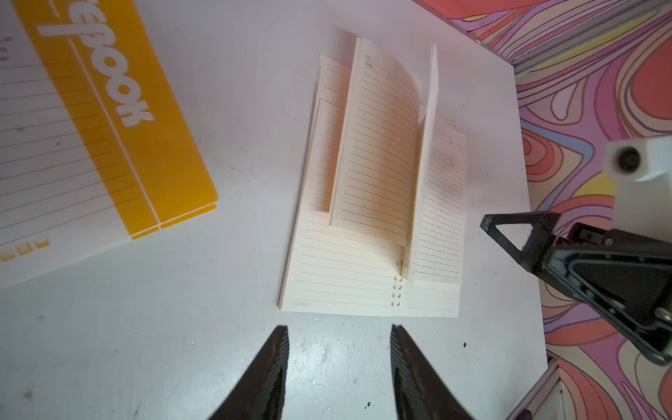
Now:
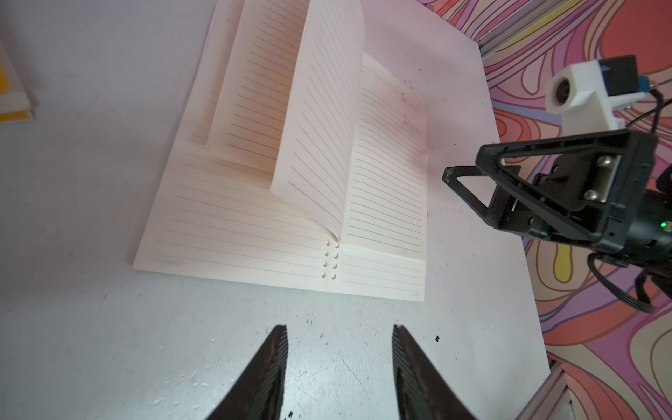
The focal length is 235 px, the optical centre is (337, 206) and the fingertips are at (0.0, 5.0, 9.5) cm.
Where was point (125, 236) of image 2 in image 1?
[274, 286]
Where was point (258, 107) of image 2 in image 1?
[362, 185]
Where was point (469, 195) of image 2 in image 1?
[505, 242]
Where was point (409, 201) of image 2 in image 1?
[451, 236]
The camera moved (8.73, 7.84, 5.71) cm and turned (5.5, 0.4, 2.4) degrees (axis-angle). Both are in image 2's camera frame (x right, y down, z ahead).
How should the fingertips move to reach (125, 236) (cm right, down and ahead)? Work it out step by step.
In image 1: (274, 286)
Lens distortion: small
With the camera's turn undone = (274, 286) rotated by (-5.5, -0.4, -2.4) degrees = (274, 315)
Disparity in x = 274 - 125 = 149 px
Pixels from centre = 274 - 337 = -63 px
Depth = (focal length × move right - pixels from centre × move ahead) / disparity = (235 × 8.73 - (-63) × 5.71) / 149 = (2051.55 - (-359.73)) / 149 = 2411.28 / 149 = 16.2 cm
Right of the camera ≈ -14.7 cm
Down from the camera ≈ 1.9 cm
From the fingertips = (right, down, depth) - fingertips = (-14.7, 1.9, 16.2) - (0.0, 5.0, 9.5) = (-14.7, -3.1, 6.7) cm
Between the fingers? no
